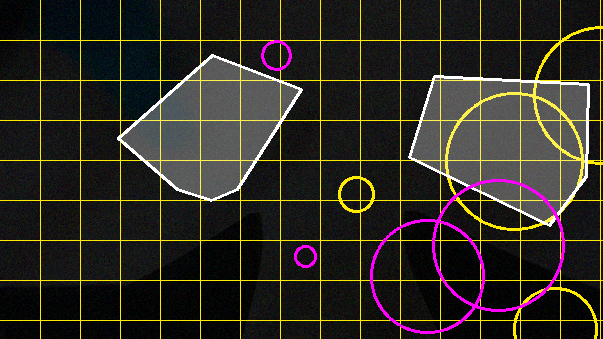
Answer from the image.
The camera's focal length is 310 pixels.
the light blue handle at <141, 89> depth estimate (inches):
7.4
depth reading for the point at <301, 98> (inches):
8.9
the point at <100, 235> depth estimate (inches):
7.9
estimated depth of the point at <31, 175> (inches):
8.1
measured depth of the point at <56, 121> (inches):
8.4
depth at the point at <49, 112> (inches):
8.5
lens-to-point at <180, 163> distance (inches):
8.4
